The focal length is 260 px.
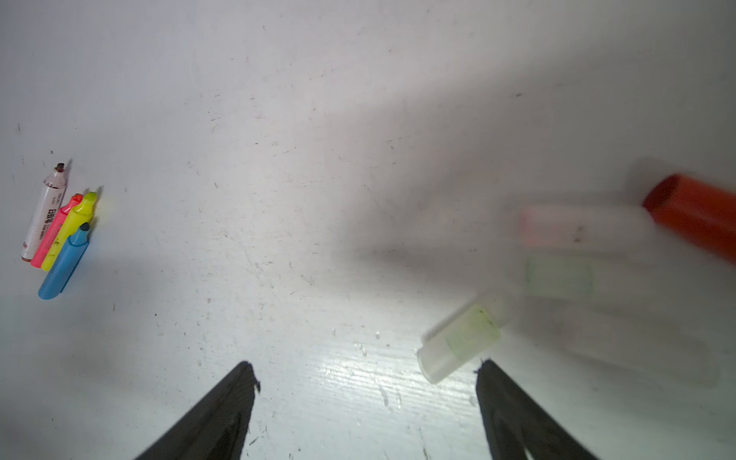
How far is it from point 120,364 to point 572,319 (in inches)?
13.99

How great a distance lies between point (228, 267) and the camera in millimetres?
180

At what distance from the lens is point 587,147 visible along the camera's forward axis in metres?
0.098

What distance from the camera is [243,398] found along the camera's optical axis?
0.281 ft

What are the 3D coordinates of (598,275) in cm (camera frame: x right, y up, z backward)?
(8.8, -1.8, -9.8)

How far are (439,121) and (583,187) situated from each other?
62mm

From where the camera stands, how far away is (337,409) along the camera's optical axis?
0.485 feet

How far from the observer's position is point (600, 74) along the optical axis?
0.096m

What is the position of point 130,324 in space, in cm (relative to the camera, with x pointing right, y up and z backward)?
(-21.5, -8.3, -23.4)

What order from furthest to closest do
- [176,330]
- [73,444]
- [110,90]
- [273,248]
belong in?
[73,444] > [110,90] > [176,330] > [273,248]

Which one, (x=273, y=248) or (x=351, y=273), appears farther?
(x=273, y=248)

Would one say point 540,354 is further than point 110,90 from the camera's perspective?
No

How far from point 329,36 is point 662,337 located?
19.1 cm

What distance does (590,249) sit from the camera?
98 mm

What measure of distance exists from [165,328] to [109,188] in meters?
0.137

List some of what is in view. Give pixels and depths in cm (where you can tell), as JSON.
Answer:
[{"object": "red cap", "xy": [693, 215]}, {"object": "white-barrelled pen", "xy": [43, 215]}, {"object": "translucent pen cap", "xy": [458, 342], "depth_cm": 12.0}]

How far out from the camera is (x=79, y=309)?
27.3cm

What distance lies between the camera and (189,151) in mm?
193
